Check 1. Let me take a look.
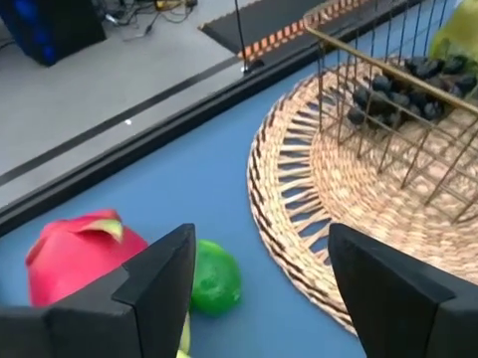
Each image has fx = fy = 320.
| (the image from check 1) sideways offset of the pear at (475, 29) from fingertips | 24 centimetres right |
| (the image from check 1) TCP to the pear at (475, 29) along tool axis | 28 centimetres |
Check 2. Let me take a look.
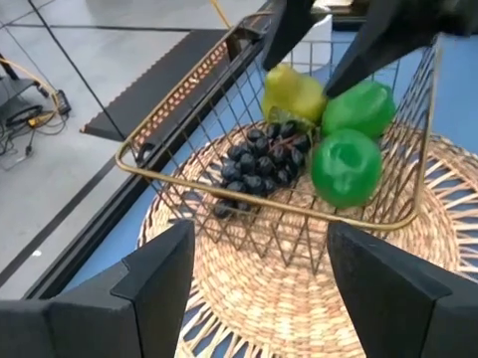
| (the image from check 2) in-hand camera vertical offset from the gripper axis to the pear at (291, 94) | 2 centimetres up |
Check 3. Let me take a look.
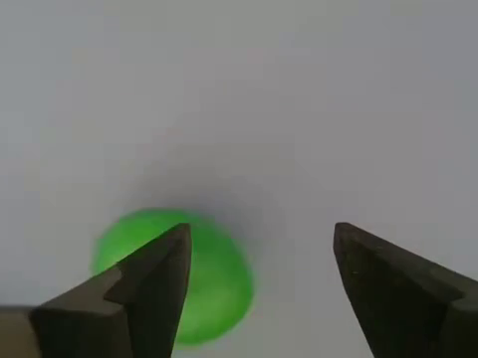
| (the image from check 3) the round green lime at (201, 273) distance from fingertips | 6 centimetres |
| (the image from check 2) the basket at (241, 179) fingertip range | 22 centimetres |
